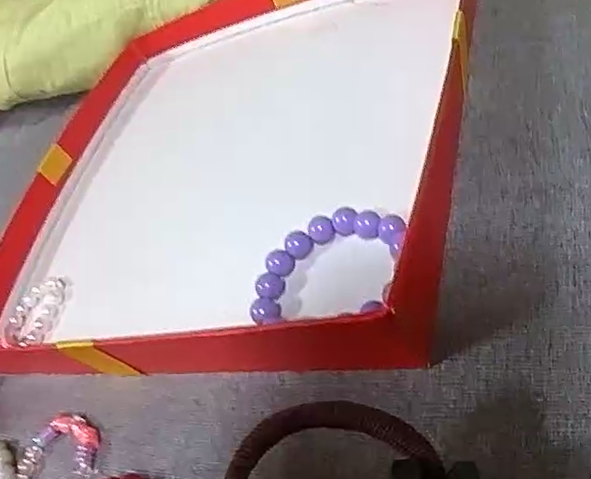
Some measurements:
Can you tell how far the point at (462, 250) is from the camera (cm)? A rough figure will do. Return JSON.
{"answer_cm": 18}
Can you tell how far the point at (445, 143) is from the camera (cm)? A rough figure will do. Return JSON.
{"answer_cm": 19}
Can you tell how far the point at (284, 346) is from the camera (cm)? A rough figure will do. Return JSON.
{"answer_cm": 16}
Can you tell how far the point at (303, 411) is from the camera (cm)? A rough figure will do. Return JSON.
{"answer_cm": 13}
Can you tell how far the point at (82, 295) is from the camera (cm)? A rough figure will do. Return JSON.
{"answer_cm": 27}
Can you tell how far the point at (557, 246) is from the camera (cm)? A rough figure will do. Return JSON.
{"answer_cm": 16}
